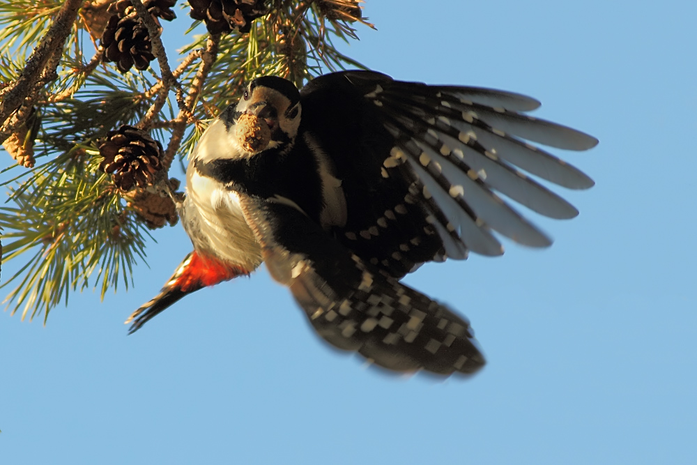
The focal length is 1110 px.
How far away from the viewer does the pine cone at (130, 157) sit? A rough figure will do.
Maybe 513 mm.
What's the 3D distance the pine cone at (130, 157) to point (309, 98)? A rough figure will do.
It's about 88 mm.
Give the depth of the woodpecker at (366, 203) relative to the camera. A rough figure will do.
I'd say 543 mm.
